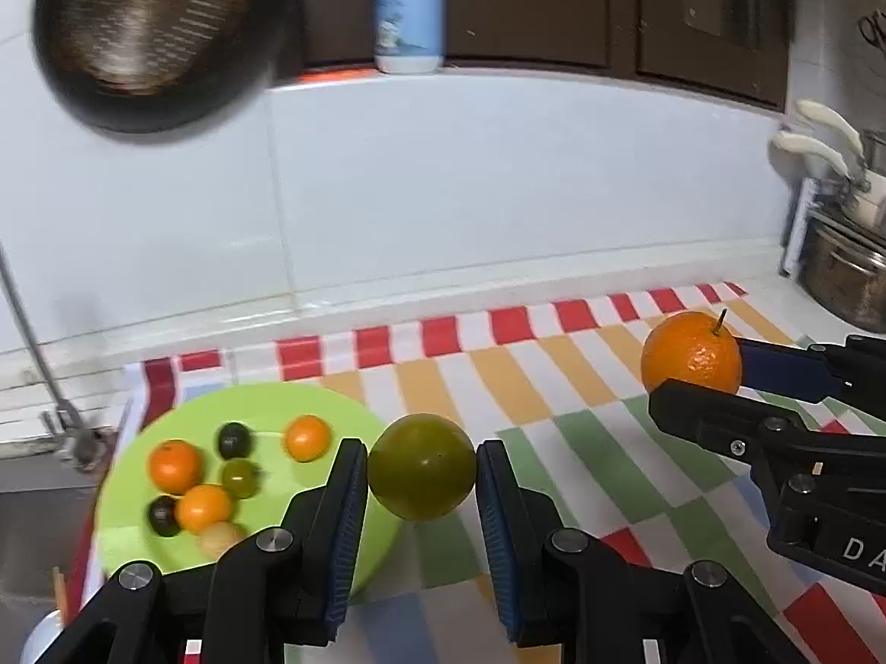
How wide do my fingers need to spread to hold the green fruit at pixel x=424, y=461?
Answer:
Approximately 28 mm
Estimate the distance that separates the green plate at pixel x=267, y=409 and the green fruit at pixel x=424, y=461.
Answer:
Approximately 275 mm
The green fruit at pixel x=424, y=461 or the green plate at pixel x=267, y=409, which one's closer?
Answer:
The green fruit
